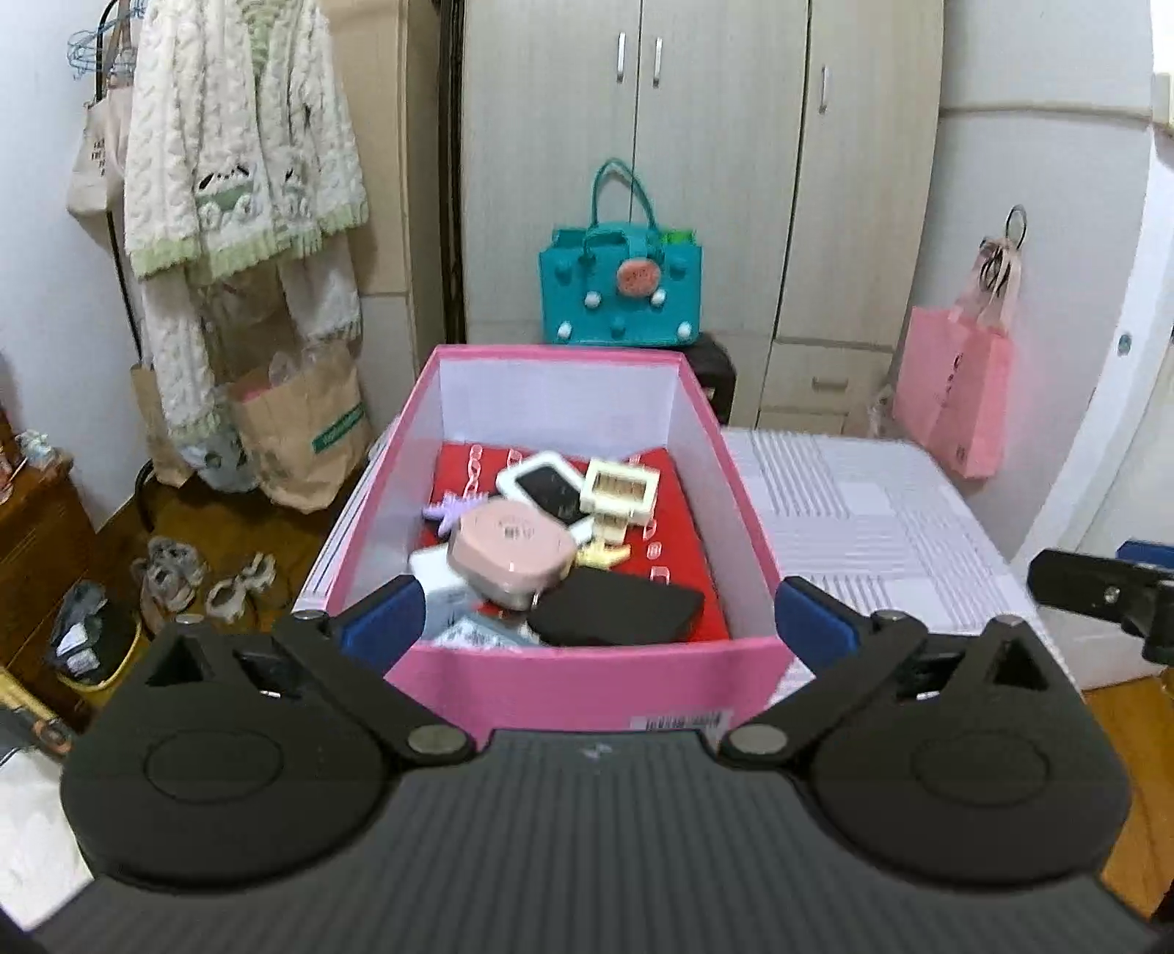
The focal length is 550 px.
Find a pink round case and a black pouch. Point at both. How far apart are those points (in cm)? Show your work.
Pink round case: at (510, 551), depth ~ 32.8 cm
Black pouch: at (618, 616), depth ~ 29.8 cm
Difference in the image plane ~ 7.2 cm
Depth difference = 32.8 - 29.8 = 3.0 cm
Distance = sqrt(difference in the image plane**2 + depth difference**2) = sqrt(7.2**2 + 3.0**2) = 7.8 cm
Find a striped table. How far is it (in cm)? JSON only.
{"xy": [857, 514], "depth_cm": 46.6}
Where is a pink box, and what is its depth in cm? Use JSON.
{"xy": [588, 677], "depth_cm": 21.0}
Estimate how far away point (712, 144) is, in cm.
99.2
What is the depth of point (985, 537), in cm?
44.0
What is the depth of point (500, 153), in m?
1.001
